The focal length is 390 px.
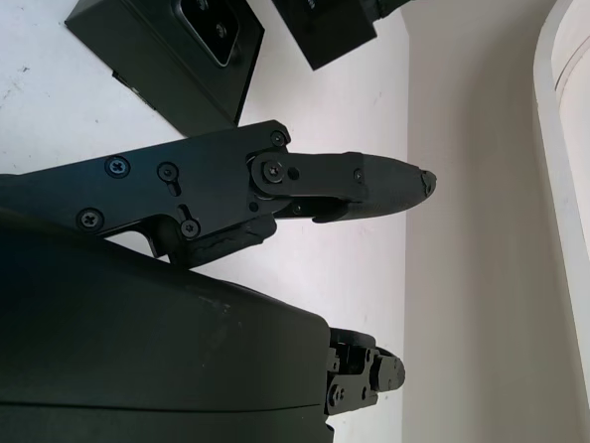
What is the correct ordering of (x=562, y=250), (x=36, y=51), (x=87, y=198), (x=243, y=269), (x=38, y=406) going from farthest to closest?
(x=562, y=250) → (x=243, y=269) → (x=36, y=51) → (x=87, y=198) → (x=38, y=406)

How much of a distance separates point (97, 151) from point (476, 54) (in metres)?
0.83

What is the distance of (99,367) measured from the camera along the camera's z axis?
2.13 inches

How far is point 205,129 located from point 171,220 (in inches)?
6.35

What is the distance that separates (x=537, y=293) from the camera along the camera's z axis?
0.57 m

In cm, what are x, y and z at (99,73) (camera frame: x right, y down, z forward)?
(-9.5, -7.3, 19.0)

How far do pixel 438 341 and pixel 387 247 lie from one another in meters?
0.20

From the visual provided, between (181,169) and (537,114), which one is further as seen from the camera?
(537,114)

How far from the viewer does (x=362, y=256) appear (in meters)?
0.44

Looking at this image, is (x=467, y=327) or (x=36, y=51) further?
(x=467, y=327)

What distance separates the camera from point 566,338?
49.5 centimetres

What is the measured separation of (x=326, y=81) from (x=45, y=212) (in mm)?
423

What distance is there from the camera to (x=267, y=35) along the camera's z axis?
345 mm

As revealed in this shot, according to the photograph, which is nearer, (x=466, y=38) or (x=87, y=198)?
(x=87, y=198)

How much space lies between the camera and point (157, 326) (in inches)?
2.40

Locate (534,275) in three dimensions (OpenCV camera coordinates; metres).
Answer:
(0.362, 0.082, 0.578)

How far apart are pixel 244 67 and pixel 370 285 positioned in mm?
306

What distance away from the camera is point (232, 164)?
86 millimetres

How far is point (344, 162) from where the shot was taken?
0.10 m

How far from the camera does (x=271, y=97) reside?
342 mm

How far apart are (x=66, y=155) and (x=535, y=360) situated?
0.60 meters

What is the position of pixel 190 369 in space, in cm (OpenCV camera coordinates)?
(-1.7, 2.5, 6.5)

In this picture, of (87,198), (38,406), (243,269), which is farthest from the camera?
(243,269)
